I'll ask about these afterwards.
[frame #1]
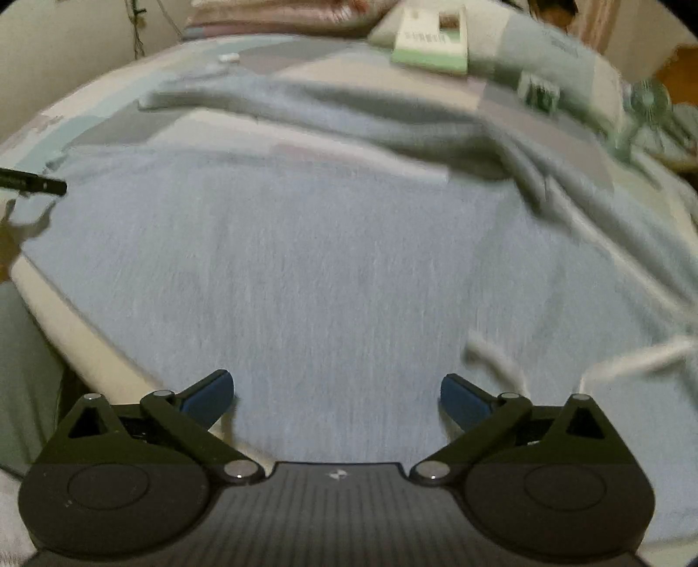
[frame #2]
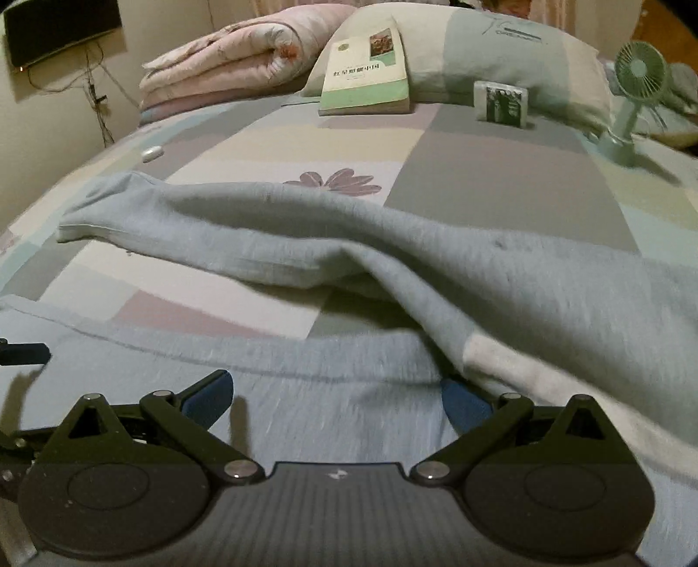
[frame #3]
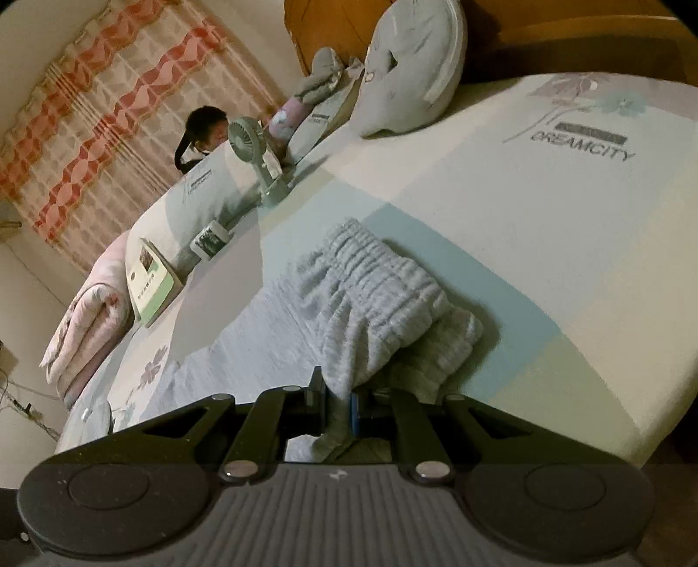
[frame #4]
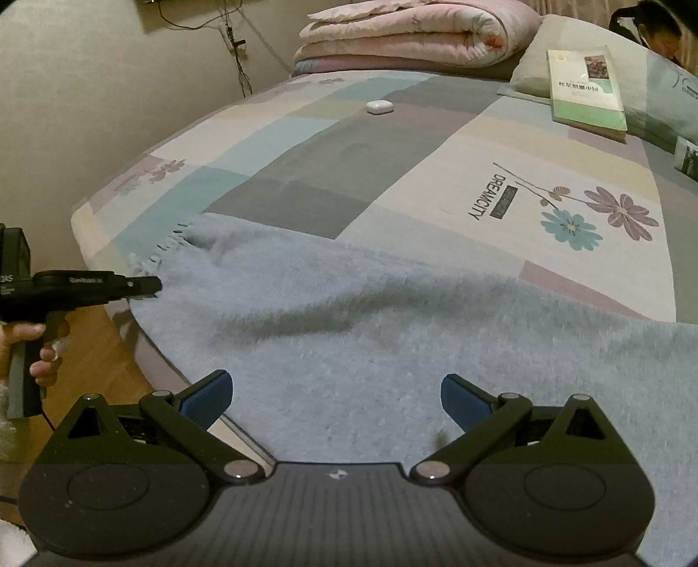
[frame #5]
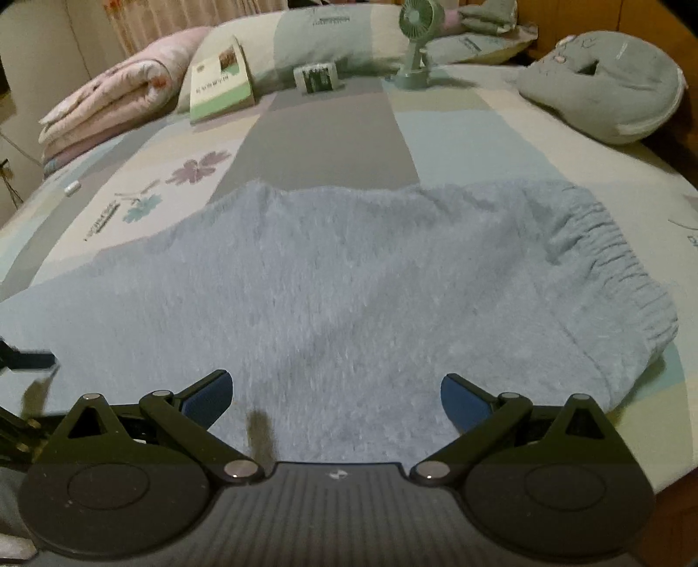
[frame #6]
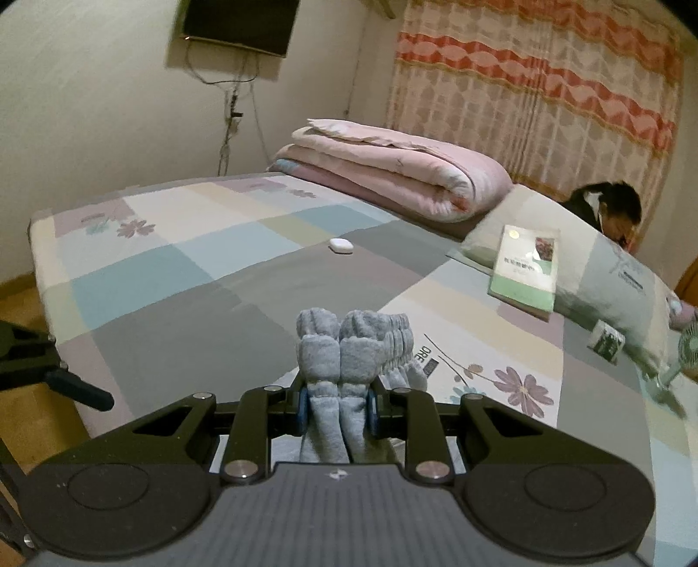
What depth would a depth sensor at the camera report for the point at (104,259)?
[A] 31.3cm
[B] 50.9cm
B
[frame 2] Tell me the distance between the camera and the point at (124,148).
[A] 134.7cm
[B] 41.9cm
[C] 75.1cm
C
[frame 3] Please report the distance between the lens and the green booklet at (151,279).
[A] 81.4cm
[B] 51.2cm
A
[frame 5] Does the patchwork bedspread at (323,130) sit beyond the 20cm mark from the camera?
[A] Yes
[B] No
A
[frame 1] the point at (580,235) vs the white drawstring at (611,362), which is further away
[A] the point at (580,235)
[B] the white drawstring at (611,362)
A
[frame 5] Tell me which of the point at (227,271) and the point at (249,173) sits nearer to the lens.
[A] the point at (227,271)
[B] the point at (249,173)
A
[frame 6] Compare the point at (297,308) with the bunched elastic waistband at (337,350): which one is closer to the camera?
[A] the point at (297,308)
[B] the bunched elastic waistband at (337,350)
B
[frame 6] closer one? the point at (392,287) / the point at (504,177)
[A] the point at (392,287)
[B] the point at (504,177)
A
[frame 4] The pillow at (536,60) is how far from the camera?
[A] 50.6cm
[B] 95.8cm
A
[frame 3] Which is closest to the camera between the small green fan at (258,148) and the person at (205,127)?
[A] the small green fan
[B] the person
A
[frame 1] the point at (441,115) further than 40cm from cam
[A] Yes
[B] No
B
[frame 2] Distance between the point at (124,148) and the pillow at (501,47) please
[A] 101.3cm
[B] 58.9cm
A
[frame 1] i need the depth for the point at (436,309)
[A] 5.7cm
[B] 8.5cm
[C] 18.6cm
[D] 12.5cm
C
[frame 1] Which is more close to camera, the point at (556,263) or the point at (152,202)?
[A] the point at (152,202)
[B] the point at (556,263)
B
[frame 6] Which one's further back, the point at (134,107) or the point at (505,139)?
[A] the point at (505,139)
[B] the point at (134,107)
A
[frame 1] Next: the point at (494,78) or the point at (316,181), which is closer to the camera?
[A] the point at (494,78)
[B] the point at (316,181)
B
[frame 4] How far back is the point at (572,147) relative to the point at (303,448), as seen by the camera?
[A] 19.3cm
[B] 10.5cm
A
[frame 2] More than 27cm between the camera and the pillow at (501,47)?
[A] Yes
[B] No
A
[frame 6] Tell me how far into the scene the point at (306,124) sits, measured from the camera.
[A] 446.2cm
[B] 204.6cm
B
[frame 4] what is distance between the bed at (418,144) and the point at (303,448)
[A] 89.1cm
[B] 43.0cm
B
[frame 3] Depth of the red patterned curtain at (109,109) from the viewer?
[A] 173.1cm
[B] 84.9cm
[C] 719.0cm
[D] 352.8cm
A
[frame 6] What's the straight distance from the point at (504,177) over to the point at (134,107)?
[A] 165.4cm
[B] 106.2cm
A
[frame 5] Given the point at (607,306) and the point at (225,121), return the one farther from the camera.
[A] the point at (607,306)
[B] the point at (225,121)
B
